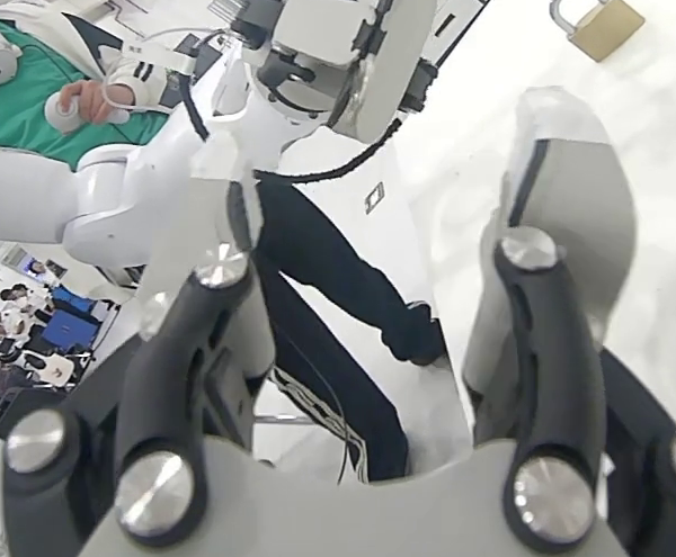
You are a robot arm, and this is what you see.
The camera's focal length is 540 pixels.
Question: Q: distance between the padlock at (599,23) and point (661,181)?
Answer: 14.3 centimetres

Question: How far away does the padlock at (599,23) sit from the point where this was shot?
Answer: 35.6 centimetres

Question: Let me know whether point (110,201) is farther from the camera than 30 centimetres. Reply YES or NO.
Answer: YES

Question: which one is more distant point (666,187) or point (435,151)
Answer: point (435,151)

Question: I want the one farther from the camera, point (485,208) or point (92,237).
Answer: point (92,237)

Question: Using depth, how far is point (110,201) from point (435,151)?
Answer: 33.2 centimetres

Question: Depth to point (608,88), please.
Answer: 35.8 centimetres

